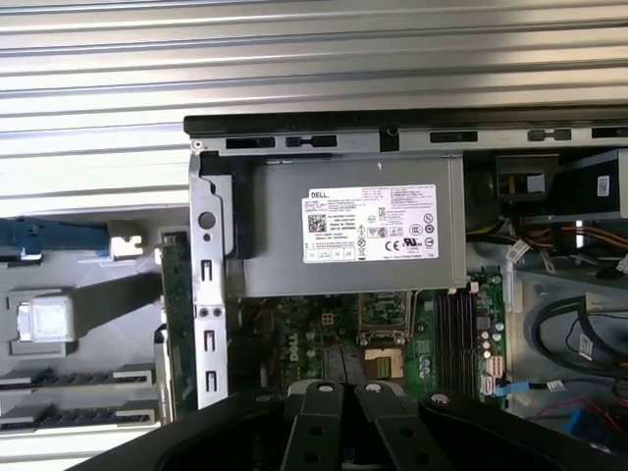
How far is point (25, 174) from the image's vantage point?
37.7 cm

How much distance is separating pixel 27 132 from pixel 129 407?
0.284 metres

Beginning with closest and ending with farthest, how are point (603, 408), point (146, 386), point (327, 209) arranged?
point (327, 209)
point (146, 386)
point (603, 408)

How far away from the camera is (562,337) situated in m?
0.380

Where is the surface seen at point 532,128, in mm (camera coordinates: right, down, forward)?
(121, -62, 214)

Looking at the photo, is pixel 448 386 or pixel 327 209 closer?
pixel 327 209

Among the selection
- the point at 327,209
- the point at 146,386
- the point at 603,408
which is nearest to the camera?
the point at 327,209

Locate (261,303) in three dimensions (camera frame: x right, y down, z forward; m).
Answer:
(-0.045, 0.054, 0.329)

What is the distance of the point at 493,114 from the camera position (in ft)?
0.697

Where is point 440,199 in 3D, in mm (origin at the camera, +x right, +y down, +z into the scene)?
(72, -23, 224)

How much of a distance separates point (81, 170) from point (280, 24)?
24.2cm

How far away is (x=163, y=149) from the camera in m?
0.377

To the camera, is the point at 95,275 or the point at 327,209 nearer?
the point at 327,209

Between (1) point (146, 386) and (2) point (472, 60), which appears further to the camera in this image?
(2) point (472, 60)

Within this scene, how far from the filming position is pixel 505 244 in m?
0.376

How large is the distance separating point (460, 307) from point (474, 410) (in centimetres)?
27.9

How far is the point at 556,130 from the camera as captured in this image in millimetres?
215

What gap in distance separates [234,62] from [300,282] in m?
0.261

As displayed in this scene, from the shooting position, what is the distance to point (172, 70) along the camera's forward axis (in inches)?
14.84

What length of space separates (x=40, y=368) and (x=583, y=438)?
19.83 inches

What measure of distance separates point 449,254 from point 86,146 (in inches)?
13.89

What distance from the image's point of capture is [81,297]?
0.248m

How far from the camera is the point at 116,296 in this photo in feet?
0.987
